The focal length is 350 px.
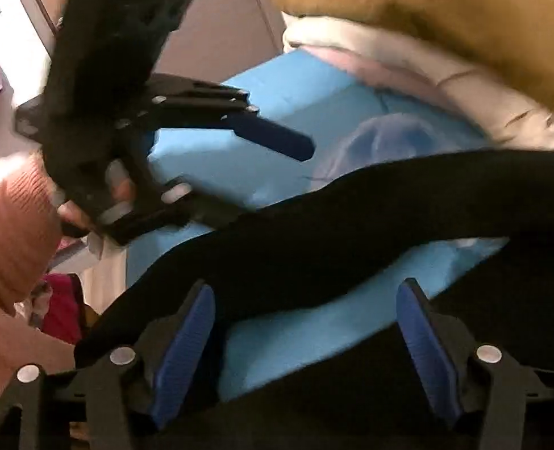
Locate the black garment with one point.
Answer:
(472, 201)

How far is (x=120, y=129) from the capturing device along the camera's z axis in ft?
0.543

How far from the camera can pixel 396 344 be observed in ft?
0.523

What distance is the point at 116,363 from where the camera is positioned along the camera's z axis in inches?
2.85

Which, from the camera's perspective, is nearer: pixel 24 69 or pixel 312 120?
pixel 312 120

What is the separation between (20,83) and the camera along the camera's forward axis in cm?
104.8

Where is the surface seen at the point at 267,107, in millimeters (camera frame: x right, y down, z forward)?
(-11, -131, 377)

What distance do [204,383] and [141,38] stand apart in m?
0.193

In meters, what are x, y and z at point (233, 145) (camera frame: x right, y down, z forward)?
(-0.044, -0.080, 0.348)

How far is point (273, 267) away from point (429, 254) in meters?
0.092

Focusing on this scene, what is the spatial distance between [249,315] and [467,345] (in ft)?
0.475

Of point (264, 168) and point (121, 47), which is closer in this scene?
point (121, 47)

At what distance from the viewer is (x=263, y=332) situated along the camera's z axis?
0.206m

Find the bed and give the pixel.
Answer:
(264,101)

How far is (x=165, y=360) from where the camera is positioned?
0.256 feet

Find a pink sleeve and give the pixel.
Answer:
(6,223)

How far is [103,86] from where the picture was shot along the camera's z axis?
0.153m

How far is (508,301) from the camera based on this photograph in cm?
15.2

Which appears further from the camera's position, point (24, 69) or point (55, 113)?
point (24, 69)

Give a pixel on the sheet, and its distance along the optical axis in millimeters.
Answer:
(302,98), 364 millimeters

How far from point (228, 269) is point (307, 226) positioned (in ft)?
0.165
